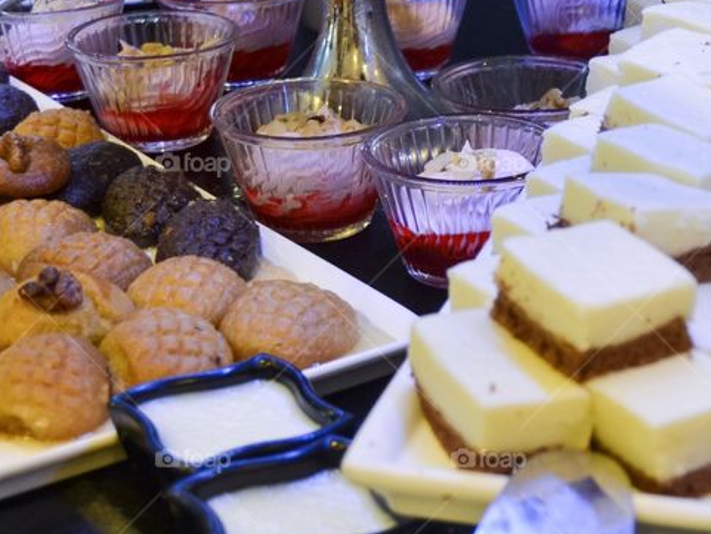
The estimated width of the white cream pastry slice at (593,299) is five centimetres.
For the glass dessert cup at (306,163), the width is eight centimetres.
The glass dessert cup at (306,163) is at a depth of eighty-eight centimetres.
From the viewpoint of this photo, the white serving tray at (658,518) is sixty-two centimetres away.
